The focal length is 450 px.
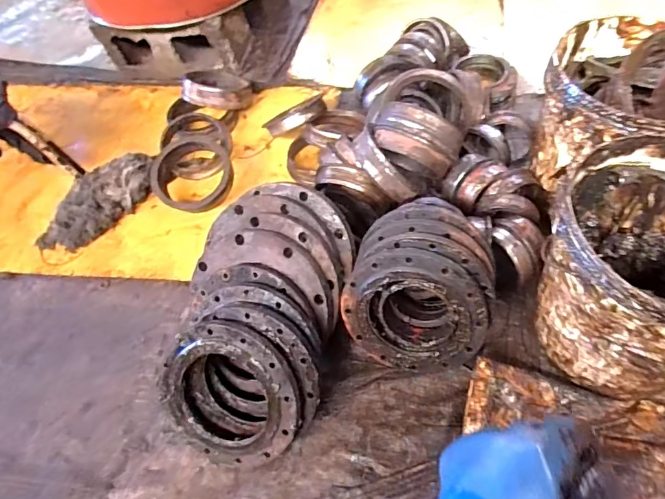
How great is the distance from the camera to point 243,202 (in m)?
0.836

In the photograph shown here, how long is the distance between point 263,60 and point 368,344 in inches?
34.47

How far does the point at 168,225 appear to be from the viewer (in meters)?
1.054

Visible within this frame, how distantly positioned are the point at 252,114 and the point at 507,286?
796 millimetres

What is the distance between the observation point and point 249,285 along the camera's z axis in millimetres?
770

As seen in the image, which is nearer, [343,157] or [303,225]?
[303,225]

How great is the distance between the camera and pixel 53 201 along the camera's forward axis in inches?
47.58

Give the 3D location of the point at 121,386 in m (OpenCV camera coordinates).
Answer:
(-0.382, 0.252, 0.932)

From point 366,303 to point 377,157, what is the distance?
26.9 cm

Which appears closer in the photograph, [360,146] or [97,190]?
[360,146]

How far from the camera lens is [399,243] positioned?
0.709m

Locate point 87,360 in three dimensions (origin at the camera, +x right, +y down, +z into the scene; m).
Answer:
(-0.475, 0.217, 1.002)

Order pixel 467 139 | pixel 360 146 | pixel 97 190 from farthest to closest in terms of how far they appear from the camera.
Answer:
pixel 97 190
pixel 467 139
pixel 360 146

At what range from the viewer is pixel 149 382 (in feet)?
2.976

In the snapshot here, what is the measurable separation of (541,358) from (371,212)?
0.441 meters

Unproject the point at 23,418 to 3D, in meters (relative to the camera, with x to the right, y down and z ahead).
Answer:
(-0.554, 0.306, 0.947)

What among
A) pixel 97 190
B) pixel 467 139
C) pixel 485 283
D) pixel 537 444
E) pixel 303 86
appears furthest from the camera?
pixel 303 86

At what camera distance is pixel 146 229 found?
3.534 feet

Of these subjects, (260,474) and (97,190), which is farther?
(97,190)

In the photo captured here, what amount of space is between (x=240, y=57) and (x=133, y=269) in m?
0.618

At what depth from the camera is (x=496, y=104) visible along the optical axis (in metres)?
1.043

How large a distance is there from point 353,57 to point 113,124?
672 millimetres

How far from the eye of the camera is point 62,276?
106.8 cm
